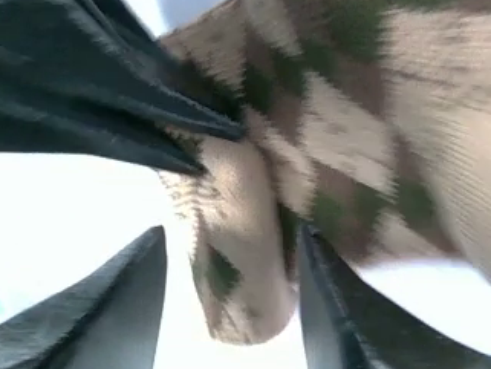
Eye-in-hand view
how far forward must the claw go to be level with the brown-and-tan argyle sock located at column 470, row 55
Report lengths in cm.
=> 0.9cm.
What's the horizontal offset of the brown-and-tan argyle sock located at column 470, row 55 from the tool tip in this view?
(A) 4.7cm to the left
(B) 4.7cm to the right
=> B
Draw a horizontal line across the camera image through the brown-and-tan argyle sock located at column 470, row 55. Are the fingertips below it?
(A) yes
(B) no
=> A
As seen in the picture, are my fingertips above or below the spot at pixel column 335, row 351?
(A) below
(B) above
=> B
